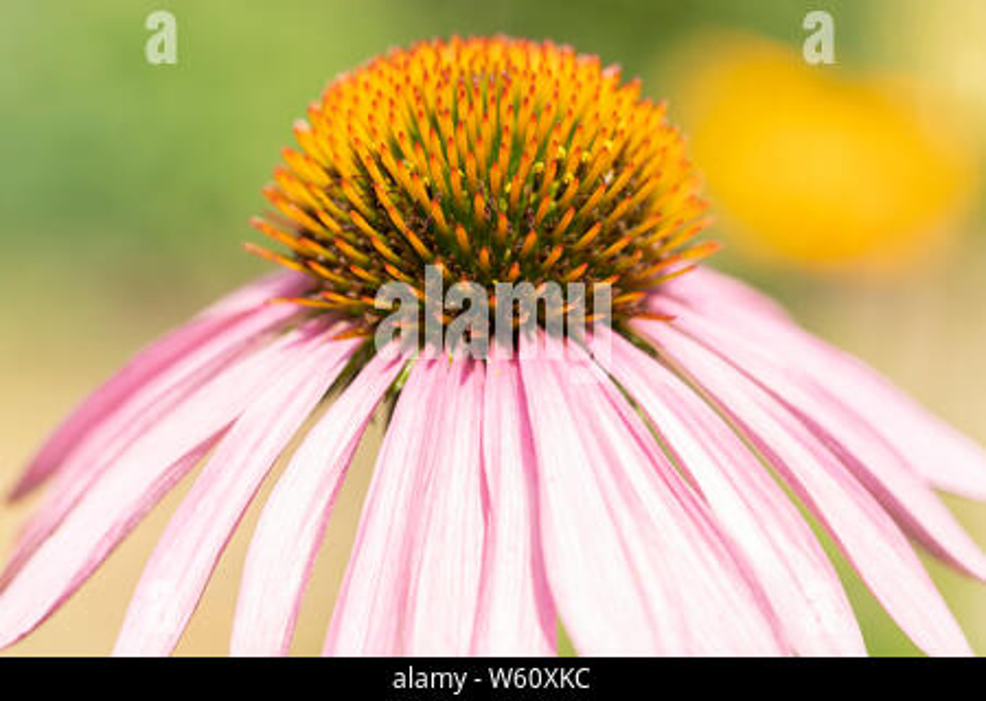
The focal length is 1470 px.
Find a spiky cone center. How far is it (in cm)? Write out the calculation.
Location: (483, 178)
Endpoints: (268, 187), (697, 178)
Apparent size = √((697 − 268)² + (187 − 178)²) = 429 px
Real size ≈ 3.5 cm
Distance from the camera = focal length × real size ÷ apparent size = 1470 × 3.5 ÷ 429 = 12.0 cm
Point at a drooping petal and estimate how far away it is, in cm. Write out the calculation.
Location: (824, 493)
Endpoints: (649, 323), (965, 651)
Apparent size = √((965 − 649)² + (651 − 323)²) = 455 px
Real size ≈ 3.3 cm
Distance from the camera = focal length × real size ÷ apparent size = 1470 × 3.3 ÷ 455 = 10.7 cm
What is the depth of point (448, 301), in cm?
11.2
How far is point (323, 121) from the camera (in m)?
0.123
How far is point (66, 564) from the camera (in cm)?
10.8
